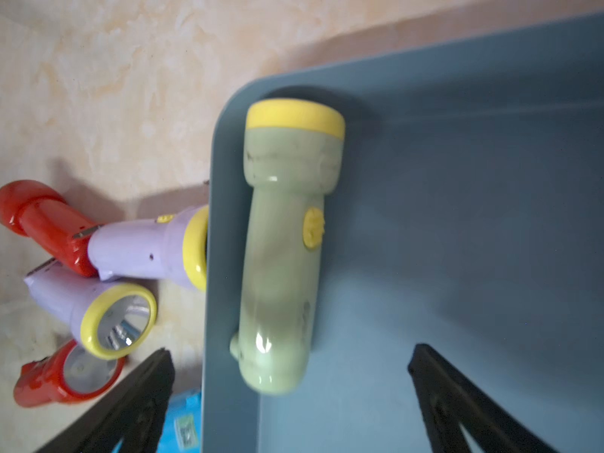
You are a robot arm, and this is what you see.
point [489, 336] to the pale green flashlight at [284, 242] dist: 3.6 in
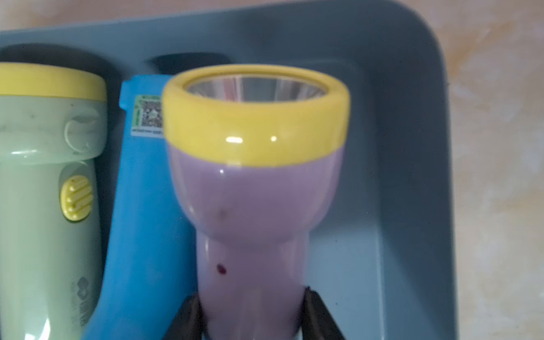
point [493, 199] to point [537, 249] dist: 1.2 in
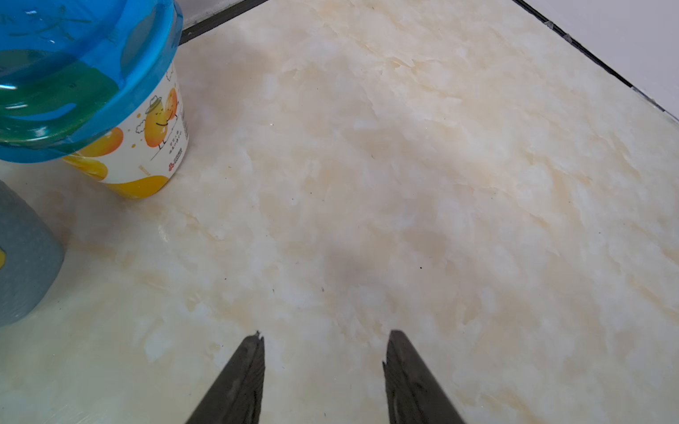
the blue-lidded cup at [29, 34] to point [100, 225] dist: 4.6 in
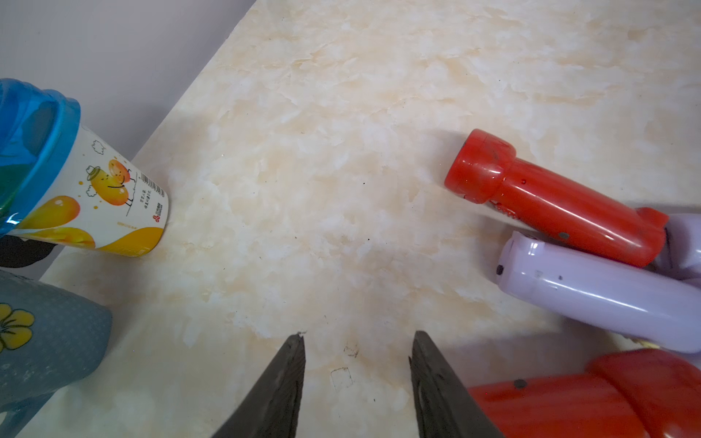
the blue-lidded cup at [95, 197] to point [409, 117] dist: 9.9 in
